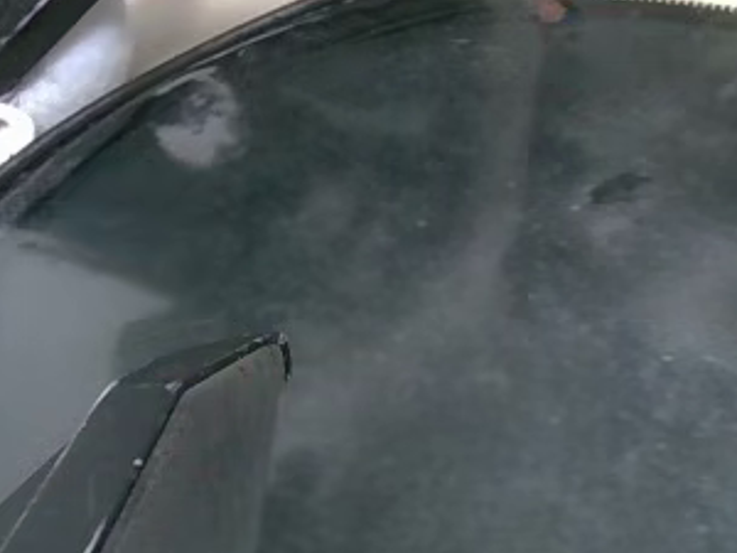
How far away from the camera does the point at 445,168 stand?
135 millimetres

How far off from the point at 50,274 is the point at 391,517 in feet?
0.205

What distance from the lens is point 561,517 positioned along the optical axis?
0.097 m

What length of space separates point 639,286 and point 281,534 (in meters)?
0.050

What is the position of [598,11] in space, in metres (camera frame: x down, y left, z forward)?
(-0.041, -0.035, 0.145)

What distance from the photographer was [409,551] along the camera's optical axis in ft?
0.327

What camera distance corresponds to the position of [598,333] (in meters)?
0.110

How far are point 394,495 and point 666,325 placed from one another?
3.7 centimetres

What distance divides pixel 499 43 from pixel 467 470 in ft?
0.236

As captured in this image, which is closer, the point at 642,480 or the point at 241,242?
the point at 642,480

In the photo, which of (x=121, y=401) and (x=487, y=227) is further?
(x=487, y=227)

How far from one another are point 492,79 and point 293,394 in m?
0.057

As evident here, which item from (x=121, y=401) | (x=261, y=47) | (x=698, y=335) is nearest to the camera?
(x=121, y=401)

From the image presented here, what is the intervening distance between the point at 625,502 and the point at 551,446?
0.033 ft

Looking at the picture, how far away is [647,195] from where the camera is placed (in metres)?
0.123

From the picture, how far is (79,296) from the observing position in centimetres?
13.5

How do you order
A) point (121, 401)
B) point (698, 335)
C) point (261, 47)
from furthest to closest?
point (261, 47) > point (698, 335) > point (121, 401)

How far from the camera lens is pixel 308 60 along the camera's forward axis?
15.3cm

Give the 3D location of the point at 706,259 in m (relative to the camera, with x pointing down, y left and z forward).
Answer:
(-0.002, -0.041, 0.114)

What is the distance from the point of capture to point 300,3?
157 mm

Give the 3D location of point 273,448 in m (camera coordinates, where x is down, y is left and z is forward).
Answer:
(0.020, 0.010, 0.112)

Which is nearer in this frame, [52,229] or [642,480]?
[642,480]

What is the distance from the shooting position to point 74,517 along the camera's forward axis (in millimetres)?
67
